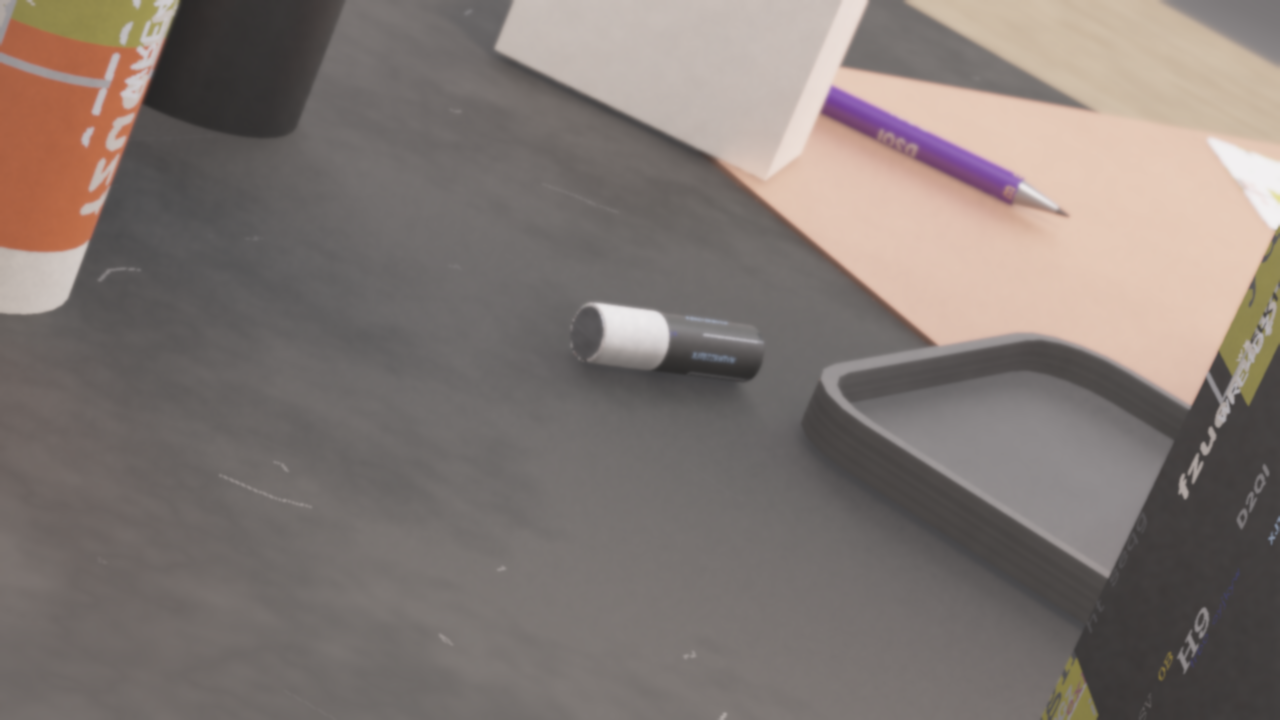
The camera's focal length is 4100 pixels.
distance from camera to the battery at 666,343 (inches): 39
the spot at pixel 1065,645 distance from lens (inches): 37
farther from viewpoint the spot at pixel 824,453 vs the spot at pixel 1035,195: spot at pixel 1035,195
direct distance the battery at 666,343–the spot at pixel 1035,195 (inches): 11
the spot at pixel 56,557 vs the spot at pixel 714,152 farther: spot at pixel 714,152
